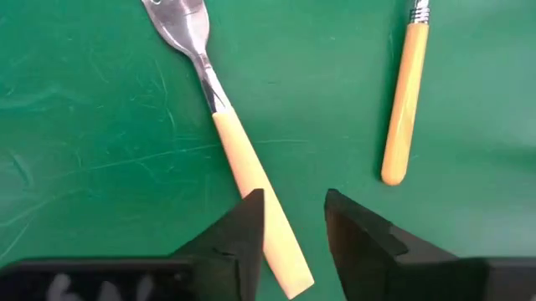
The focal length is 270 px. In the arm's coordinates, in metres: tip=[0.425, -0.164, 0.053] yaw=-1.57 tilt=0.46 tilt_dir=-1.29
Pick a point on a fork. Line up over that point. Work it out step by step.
Fork: pixel (244, 168)
Spot straight below the gripper: (261, 177)
Offset right in the picture ≈ -0.015 m
Offset up in the picture ≈ 0.012 m
Picture right, in the arm's axes = (cos(yaw), sin(yaw)) = (cos(-1.57), sin(-1.57)) = (0.001, -1.000)
Picture up, in the arm's axes = (-sin(yaw), cos(yaw)) = (1.000, 0.001)
Move = offset right × picture right + offset up × picture up = -0.015 × (0.001, -1.000) + 0.012 × (1.000, 0.001) = (0.012, 0.015) m
Target = tip + move = (0.425, -0.164) + (0.012, 0.015) = (0.437, -0.149) m
Distance to move = √(0.012² + 0.015²) = 0.019 m
Lined up to begin with (within 0.02 m)? 0.019 < 0.02, so yes
